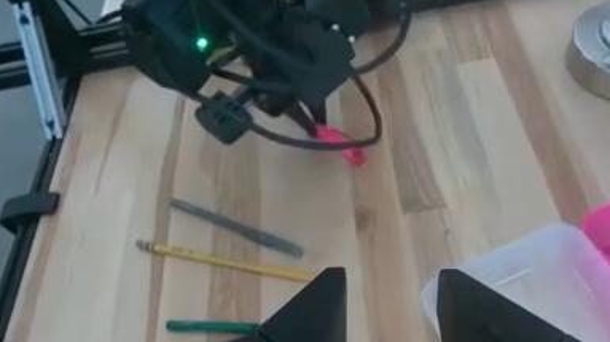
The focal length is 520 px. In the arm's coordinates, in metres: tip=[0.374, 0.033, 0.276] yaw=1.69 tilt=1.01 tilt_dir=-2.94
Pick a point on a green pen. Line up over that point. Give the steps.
Green pen: pixel (174, 325)
Going straight down, the gripper lands: below the picture
Gap right in the picture ≈ -0.191 m
Gap up in the picture ≈ 0.122 m
Picture right, in the arm's axes = (cos(yaw), sin(yaw)) = (cos(1.69), sin(1.69)) = (-0.119, 0.993)
Picture up, in the arm's axes = (-sin(yaw), cos(yaw)) = (-0.993, -0.119)
Move = gap right * picture right + gap up * picture up = -0.191 * (-0.119, 0.993) + 0.122 * (-0.993, -0.119) = (-0.098, -0.204) m
Target = tip + move = (0.374, 0.033) + (-0.098, -0.204) = (0.276, -0.171) m
Length of the move = sqrt((-0.098)^2 + (-0.204)^2) = 0.226 m
Lined up before moving (within 0.02 m)? 0.226 >= 0.02, so no
